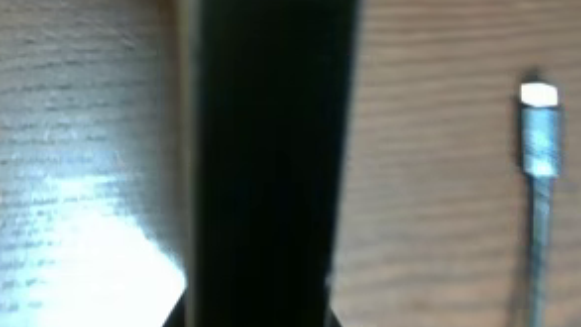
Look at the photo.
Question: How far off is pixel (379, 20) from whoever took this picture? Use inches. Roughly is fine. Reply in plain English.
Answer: Depth: 7 inches.

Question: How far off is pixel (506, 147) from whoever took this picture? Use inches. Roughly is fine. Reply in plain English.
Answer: Depth: 8 inches.

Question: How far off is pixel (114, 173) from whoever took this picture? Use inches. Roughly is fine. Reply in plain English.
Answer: Depth: 7 inches.

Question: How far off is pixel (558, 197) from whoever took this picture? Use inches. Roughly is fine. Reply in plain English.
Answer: Depth: 9 inches.

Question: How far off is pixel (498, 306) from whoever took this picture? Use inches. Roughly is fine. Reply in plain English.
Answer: Depth: 9 inches.

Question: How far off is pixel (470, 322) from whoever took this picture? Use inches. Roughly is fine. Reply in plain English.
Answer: Depth: 9 inches.

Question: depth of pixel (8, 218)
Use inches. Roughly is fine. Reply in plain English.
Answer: It's 6 inches away.

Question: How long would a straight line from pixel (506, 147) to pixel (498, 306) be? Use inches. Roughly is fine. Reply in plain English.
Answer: Close to 2 inches.

